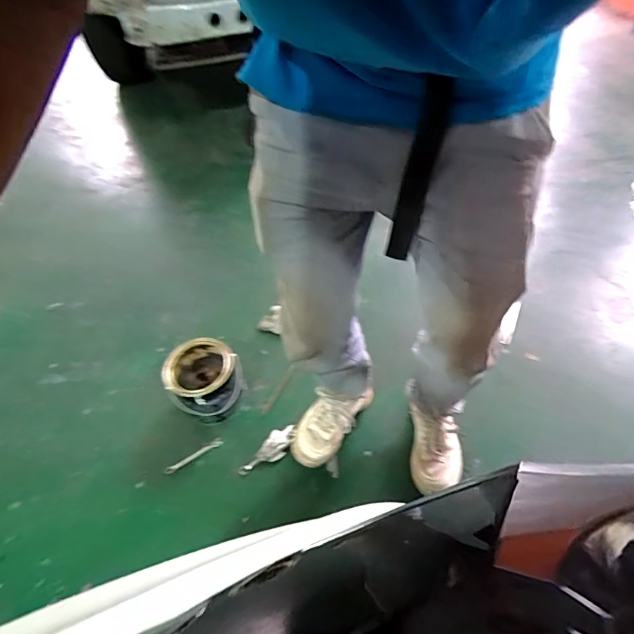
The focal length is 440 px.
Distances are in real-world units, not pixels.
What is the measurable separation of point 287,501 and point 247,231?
100.7 centimetres

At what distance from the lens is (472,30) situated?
231mm

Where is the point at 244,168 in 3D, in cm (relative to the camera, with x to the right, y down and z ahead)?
(-27.3, -56.2, 165.3)

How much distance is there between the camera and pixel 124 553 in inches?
36.08

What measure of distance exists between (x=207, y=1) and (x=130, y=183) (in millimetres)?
771

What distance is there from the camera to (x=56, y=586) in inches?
34.14

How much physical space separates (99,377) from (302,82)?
1034mm

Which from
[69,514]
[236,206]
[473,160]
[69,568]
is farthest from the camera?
[236,206]

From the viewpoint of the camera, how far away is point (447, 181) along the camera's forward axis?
1.665 ft

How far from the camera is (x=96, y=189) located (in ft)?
5.37

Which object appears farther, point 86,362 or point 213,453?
point 86,362

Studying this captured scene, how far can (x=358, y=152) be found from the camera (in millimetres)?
515

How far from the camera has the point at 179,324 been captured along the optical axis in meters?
1.39

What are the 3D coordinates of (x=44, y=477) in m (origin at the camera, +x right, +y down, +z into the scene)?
(-0.636, 0.374, 1.017)

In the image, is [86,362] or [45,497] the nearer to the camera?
[45,497]

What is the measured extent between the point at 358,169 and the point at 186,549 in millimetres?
860

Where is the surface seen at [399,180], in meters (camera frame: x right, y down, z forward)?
(0.099, -0.163, 0.520)

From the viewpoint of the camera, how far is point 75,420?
1.12m

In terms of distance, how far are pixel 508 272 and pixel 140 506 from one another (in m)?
0.90

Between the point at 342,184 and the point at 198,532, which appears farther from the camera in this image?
the point at 198,532

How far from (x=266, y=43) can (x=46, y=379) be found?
1.09 metres

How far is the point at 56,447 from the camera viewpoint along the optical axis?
1060mm

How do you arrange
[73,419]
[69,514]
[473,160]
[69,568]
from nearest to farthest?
[473,160] → [69,568] → [69,514] → [73,419]
